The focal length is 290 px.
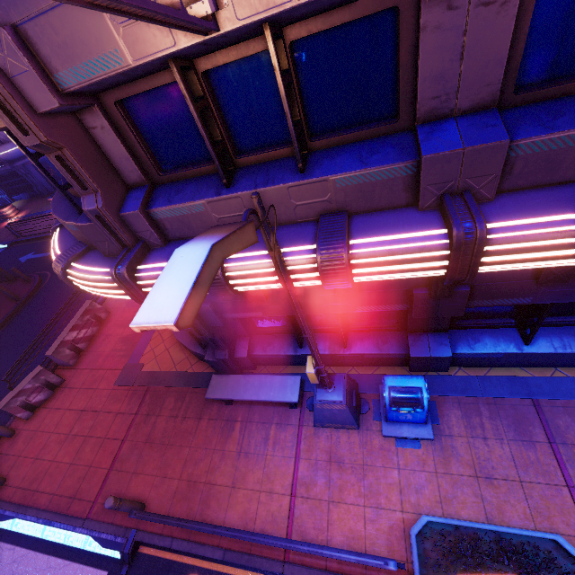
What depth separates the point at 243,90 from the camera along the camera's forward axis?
3.85 m

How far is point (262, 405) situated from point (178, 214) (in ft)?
17.5

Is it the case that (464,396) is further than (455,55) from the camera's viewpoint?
Yes

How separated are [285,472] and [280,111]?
6988mm

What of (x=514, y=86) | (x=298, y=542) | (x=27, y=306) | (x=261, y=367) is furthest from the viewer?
(x=27, y=306)

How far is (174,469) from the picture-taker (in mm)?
7102

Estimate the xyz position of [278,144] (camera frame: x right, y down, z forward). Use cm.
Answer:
(-13, -215, 431)

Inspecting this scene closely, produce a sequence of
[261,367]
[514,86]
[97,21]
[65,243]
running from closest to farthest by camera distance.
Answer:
[97,21], [514,86], [65,243], [261,367]

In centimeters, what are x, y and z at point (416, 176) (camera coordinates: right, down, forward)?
(164, -141, 366)

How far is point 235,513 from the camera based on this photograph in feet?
20.2

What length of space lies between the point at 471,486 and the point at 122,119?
8.62 metres

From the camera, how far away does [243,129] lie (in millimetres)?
4227

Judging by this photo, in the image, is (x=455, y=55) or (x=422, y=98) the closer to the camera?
(x=455, y=55)

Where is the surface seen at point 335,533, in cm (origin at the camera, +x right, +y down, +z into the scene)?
(92, 470, 550)

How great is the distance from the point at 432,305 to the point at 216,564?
21.9ft

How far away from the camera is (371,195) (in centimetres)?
394

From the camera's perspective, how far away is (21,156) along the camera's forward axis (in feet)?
80.7

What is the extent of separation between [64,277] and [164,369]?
4689 millimetres

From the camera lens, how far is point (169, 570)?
596cm

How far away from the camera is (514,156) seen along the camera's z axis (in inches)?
131

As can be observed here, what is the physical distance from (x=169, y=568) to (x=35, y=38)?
9.03 m

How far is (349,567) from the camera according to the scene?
202 inches

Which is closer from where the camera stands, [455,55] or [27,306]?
[455,55]
